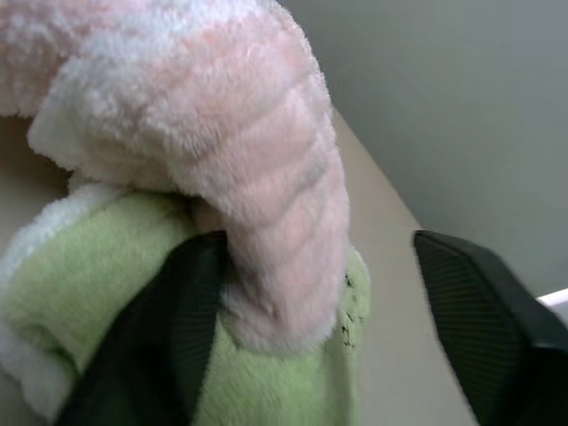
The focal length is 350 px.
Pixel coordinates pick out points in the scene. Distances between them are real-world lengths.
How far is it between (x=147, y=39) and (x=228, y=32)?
0.054 feet

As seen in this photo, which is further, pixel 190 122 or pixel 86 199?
pixel 86 199

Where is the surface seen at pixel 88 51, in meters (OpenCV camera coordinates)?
(-0.038, -0.031, 0.067)

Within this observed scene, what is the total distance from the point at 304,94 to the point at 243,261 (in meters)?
0.04

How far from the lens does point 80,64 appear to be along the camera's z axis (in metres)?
0.07

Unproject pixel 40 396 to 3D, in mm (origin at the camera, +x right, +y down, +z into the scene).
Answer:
(-60, 45, 85)

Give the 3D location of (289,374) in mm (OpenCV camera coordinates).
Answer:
(1, 44, 96)

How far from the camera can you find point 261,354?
0.310 feet

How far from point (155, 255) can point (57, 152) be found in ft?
0.12

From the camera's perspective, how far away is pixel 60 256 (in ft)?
0.27

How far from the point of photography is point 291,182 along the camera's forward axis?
3.27 inches

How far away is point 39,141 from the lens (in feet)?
0.28

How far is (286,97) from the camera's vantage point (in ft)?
0.26

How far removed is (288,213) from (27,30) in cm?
6.6

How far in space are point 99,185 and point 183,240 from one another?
0.098 feet

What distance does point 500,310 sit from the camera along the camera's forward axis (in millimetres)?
65

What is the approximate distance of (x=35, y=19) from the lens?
68mm

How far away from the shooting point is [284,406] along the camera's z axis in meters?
0.09
